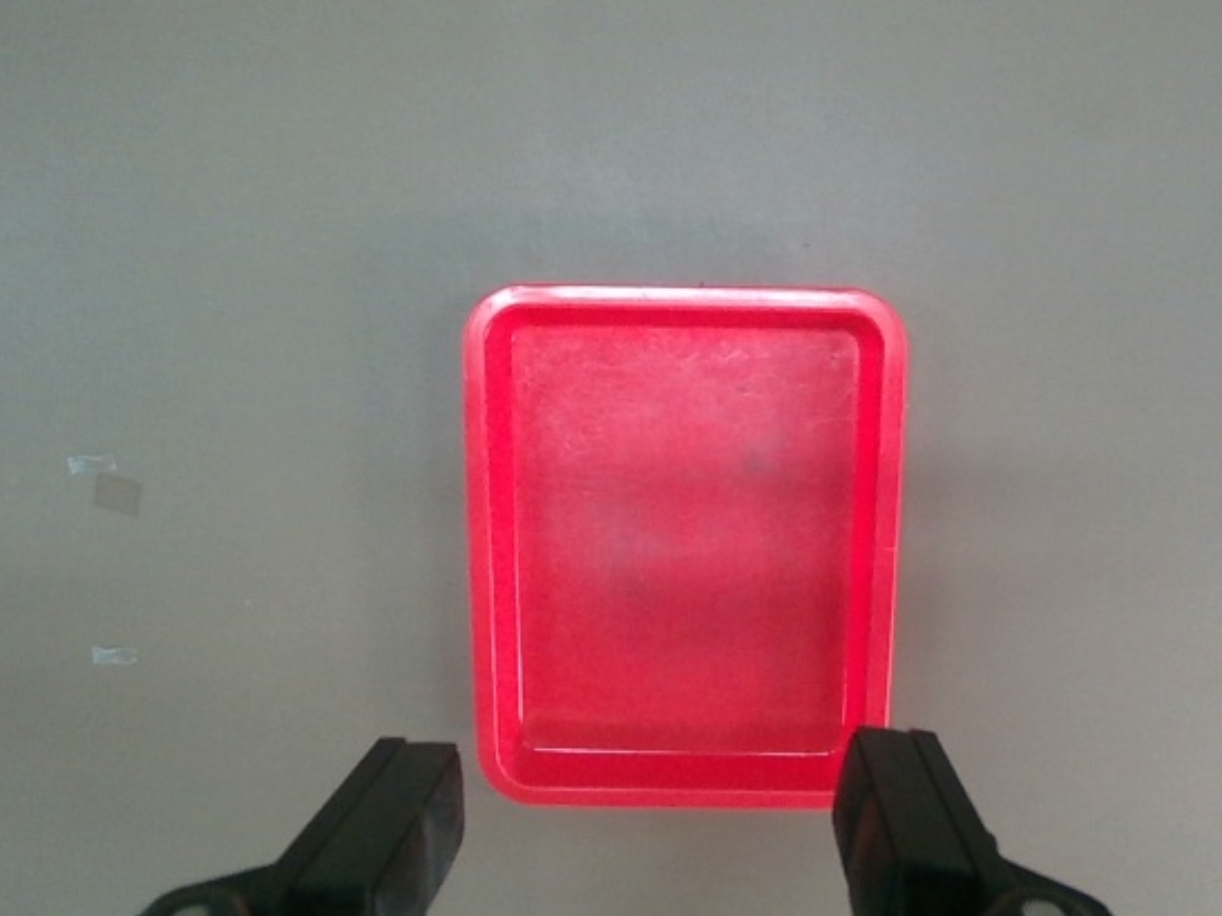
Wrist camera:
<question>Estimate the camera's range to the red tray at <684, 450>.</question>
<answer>55.3 cm</answer>
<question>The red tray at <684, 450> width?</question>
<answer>26.4 cm</answer>
